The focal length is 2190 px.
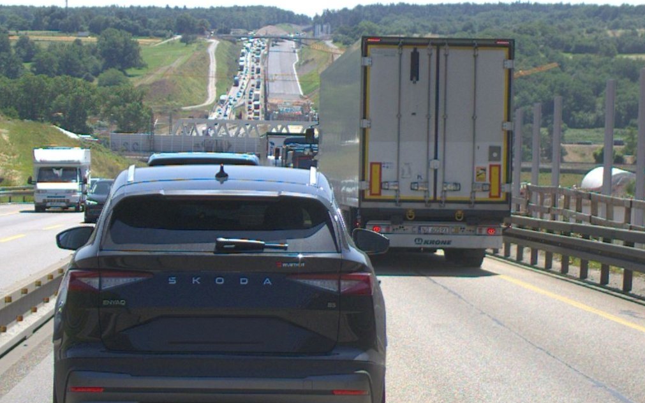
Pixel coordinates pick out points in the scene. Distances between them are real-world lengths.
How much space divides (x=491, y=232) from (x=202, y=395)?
2648cm

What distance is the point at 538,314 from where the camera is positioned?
2578cm

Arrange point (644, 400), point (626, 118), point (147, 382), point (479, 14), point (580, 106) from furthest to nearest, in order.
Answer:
1. point (580, 106)
2. point (626, 118)
3. point (479, 14)
4. point (644, 400)
5. point (147, 382)

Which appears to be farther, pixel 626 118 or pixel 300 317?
pixel 626 118

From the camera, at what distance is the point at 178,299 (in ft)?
35.5

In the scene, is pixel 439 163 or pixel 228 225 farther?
pixel 439 163

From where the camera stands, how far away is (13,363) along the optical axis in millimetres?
17763

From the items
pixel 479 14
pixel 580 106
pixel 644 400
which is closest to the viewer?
pixel 644 400

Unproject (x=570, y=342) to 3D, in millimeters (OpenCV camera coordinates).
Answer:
(2418, 1369, 21395)

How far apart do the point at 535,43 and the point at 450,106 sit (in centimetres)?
177

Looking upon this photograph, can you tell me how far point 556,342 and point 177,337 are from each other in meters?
11.1

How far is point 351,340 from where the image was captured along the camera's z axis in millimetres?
11024

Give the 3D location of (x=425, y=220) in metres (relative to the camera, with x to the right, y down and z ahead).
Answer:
(1.73, 0.31, 37.01)

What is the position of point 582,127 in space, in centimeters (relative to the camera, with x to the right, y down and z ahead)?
(831, -237, 7027)

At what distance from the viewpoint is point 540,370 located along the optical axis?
59.9 ft

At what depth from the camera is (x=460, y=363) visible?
1885 centimetres

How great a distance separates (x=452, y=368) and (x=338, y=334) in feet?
24.0

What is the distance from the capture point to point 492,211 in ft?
121

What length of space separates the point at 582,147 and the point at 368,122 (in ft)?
100

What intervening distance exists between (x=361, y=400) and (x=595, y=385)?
6352 mm

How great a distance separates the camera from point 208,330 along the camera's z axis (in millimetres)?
10925

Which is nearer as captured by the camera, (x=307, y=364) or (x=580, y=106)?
(x=307, y=364)

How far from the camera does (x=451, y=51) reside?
36.9 m
